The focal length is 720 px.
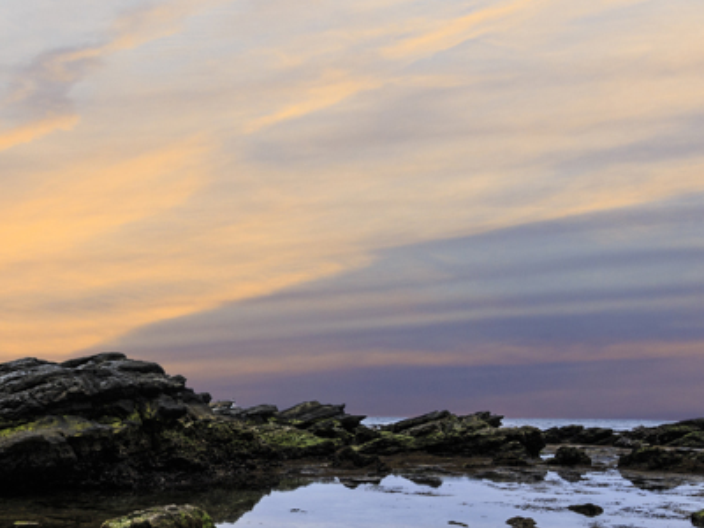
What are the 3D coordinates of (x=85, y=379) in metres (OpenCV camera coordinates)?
(-15.84, 7.00, 39.92)

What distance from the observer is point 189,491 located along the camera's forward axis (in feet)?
133

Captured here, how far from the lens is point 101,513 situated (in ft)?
101

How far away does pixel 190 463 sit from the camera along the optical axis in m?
45.0

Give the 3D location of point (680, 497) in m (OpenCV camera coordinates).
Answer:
(16.31, 12.71, 44.16)

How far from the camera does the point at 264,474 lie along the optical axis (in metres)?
49.2

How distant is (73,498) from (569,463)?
1524 inches

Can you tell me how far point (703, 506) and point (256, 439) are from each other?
2654cm

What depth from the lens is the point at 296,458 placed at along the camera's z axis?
182 feet

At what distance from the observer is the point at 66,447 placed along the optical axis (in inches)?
1429

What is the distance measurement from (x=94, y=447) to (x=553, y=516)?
2290 cm

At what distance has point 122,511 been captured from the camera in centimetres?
3144

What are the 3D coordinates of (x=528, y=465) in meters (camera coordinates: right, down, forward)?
(11.73, 15.11, 57.84)

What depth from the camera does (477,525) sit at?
32004mm

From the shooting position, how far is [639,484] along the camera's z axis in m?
49.5
